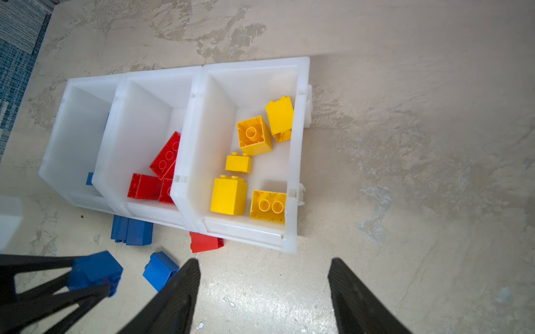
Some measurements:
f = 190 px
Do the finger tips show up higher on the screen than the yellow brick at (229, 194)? No.
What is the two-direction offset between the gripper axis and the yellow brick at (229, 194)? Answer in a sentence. The in-plane displacement from the gripper axis to the yellow brick at (229, 194) amounts to 1.6 inches to the left and 1.7 inches down.
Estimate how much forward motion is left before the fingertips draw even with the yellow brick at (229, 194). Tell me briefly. Looks like 4.9 inches.
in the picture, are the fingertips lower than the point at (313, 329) No.
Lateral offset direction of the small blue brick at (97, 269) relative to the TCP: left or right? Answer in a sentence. I'd say left.
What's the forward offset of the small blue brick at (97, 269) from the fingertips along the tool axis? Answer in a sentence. I'd say 3.2 inches.
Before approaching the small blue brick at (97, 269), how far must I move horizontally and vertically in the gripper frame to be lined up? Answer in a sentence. Shift 7.4 inches to the left and 4.2 inches down.
